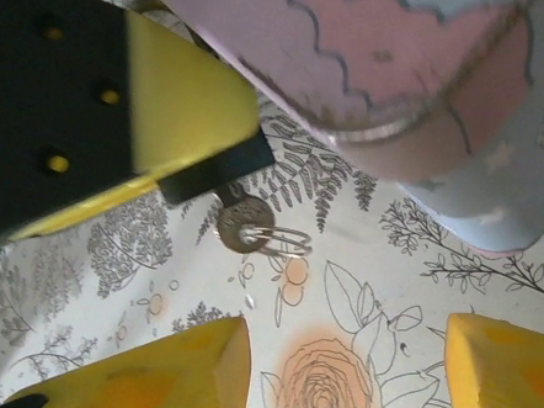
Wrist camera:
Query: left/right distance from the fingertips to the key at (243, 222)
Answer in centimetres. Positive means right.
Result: -4.1
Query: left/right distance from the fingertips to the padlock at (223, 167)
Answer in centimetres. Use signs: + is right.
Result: -3.2
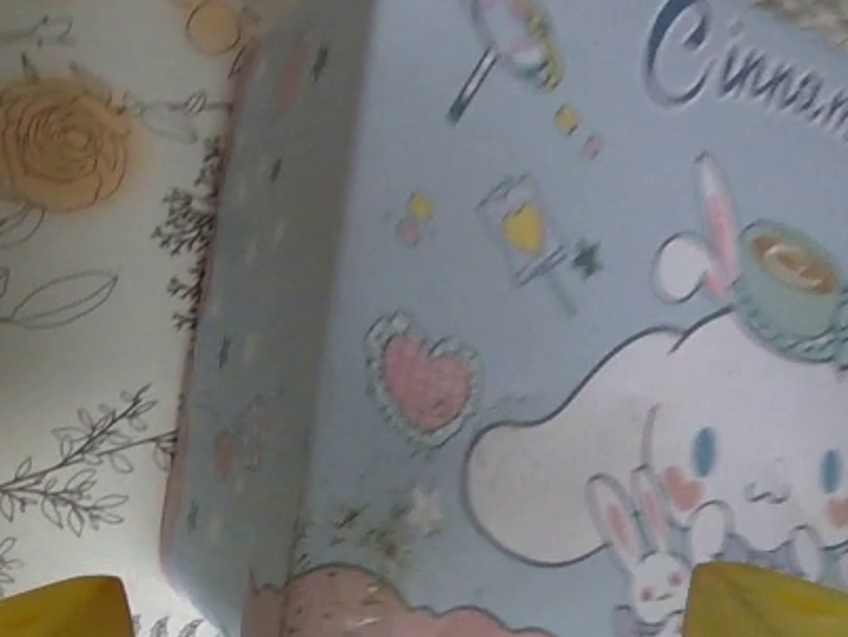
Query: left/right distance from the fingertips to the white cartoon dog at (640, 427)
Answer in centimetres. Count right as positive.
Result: +3.8
